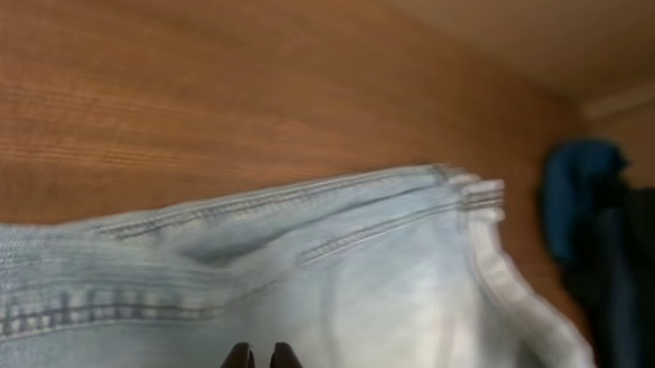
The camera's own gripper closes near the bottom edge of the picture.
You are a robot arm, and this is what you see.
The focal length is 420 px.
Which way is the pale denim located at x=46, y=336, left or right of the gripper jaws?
left
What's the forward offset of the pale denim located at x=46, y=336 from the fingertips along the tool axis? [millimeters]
42
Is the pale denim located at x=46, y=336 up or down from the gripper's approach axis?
down
